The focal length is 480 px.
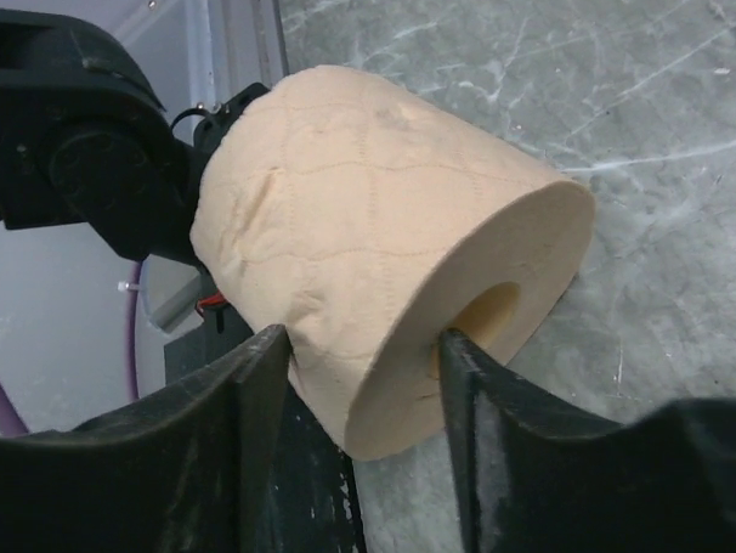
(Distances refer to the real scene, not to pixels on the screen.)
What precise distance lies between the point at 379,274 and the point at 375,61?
0.204 m

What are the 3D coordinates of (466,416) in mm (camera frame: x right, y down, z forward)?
(21, 30, 101)

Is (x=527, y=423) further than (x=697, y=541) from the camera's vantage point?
Yes

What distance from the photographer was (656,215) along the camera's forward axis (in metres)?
0.182

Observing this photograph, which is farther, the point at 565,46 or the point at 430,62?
the point at 430,62

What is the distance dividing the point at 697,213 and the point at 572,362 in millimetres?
73

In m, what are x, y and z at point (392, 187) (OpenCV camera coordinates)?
(0.007, -0.024, 0.132)

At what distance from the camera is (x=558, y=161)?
0.209 metres

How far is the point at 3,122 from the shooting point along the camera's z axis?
0.167 m

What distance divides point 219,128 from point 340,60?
0.320 feet

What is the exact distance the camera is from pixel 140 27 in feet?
1.494

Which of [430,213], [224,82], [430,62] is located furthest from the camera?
[224,82]

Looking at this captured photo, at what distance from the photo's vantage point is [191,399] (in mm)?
85

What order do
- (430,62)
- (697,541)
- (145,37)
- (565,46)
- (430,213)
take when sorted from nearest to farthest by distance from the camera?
(697,541)
(430,213)
(565,46)
(430,62)
(145,37)

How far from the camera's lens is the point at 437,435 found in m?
0.209

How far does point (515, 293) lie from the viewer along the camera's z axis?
157 millimetres

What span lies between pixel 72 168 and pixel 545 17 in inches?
8.71

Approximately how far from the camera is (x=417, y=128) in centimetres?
14.3

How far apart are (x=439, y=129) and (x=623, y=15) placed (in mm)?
134

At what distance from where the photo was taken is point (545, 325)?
195 mm

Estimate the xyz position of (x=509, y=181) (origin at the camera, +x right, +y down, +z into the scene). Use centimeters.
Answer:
(3.7, -2.5, 12.4)

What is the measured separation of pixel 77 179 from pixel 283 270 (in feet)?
0.345

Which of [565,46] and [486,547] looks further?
[565,46]
